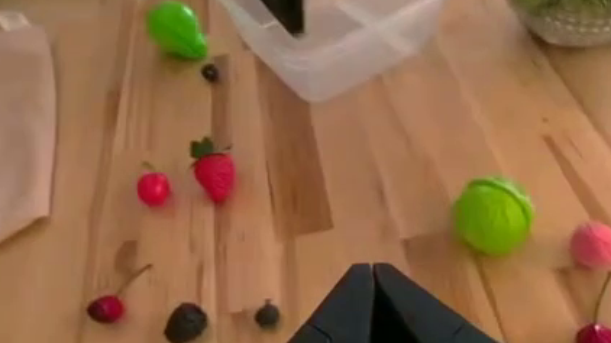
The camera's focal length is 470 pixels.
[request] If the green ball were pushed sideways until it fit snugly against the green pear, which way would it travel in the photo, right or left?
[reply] Left
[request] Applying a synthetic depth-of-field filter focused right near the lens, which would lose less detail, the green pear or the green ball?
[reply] The green ball
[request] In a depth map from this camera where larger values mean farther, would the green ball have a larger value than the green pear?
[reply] No
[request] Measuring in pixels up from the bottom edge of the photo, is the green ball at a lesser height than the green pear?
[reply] Yes
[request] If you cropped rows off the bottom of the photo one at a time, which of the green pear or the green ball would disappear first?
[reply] The green ball
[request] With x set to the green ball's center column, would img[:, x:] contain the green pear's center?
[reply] No
